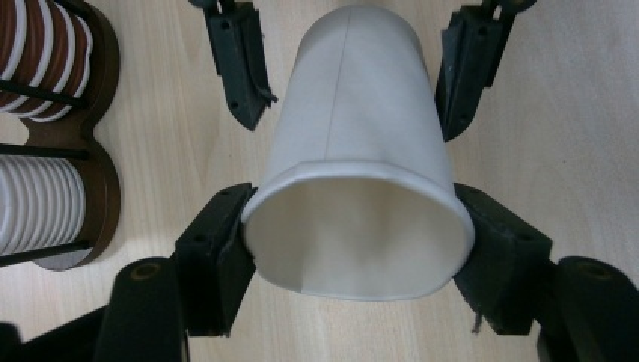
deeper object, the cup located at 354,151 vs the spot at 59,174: The spot at 59,174.
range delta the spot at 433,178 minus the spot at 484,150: -4 inches.
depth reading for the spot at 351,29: 4 inches.
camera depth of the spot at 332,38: 4 inches.
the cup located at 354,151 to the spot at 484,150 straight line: 5 inches.
